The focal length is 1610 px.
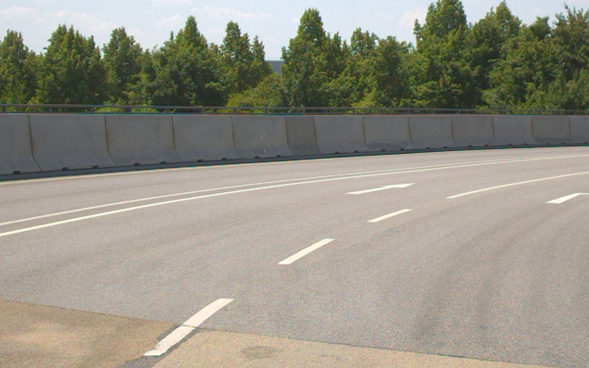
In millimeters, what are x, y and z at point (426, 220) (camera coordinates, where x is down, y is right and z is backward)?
(516, 1861, -22753)

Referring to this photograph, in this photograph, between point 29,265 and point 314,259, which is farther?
point 314,259

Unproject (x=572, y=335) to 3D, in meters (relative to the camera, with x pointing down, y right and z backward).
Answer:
(1.08, 2.00, -11.61)

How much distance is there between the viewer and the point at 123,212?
22.3m

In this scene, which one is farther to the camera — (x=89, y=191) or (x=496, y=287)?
(x=89, y=191)

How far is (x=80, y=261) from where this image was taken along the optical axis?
15.9m

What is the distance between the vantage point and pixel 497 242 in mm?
19169

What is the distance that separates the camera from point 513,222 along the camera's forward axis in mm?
22812

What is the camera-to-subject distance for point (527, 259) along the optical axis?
57.1 feet

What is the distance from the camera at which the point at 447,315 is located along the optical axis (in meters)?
12.5

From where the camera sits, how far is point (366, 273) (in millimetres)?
15587

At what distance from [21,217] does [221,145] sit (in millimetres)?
18515

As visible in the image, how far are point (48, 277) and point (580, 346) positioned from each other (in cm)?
543

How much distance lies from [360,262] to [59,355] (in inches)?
267

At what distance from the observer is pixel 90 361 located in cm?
997

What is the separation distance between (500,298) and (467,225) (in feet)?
27.2

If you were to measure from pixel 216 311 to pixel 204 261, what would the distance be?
3.97m

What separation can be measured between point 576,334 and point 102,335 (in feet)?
11.1

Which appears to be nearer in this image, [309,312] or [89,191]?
[309,312]

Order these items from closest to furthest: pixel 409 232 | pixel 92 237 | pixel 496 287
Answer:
pixel 496 287 < pixel 92 237 < pixel 409 232

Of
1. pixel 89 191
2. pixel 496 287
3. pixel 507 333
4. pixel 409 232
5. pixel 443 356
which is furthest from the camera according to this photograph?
pixel 89 191

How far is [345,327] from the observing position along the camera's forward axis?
11.8m

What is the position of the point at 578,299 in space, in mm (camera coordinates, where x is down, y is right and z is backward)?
(985, 2440, -13825)
